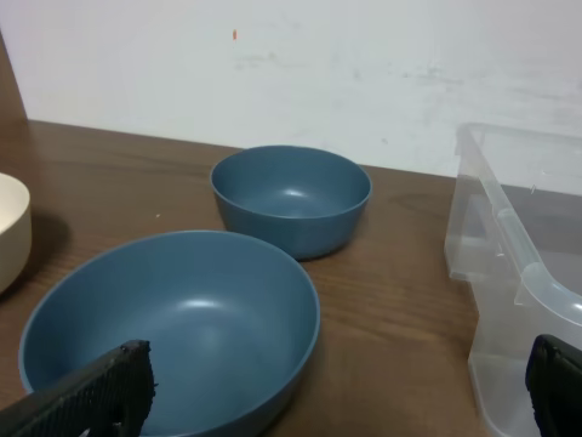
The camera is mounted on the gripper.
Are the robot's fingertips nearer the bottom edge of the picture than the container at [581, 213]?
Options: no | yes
yes

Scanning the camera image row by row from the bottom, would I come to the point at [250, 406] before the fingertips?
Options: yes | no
yes

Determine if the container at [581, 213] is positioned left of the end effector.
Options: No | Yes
No

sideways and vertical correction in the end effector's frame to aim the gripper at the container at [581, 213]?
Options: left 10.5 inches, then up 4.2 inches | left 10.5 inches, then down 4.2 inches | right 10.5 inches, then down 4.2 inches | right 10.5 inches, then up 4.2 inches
right 10.5 inches, then down 4.2 inches

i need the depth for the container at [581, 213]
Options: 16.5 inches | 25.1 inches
16.5 inches

